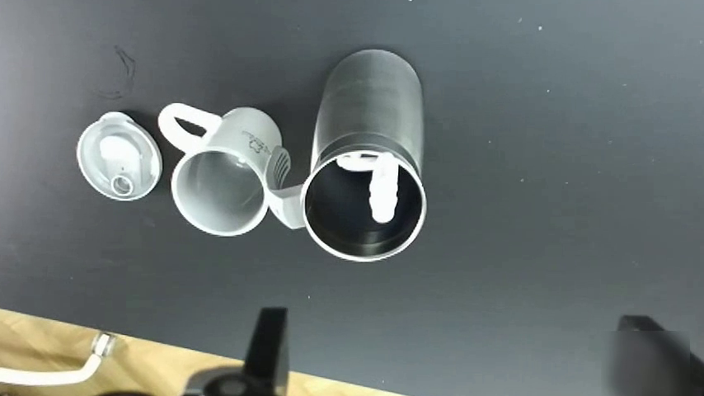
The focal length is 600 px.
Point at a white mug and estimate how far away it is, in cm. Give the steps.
Position in the image: (228, 173)
Edge pixels: (225, 114), (239, 234)
Span in the image = sqrt((239 - 225)^2 + (234 - 114)^2) = 121 px
Actual span: about 11.8 cm
Distance from the camera = focal length * actual span / span in the image = 600 * 11.8 / 121 = 58.5 cm
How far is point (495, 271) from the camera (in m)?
0.70
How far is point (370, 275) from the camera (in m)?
0.71
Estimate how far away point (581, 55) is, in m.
0.56
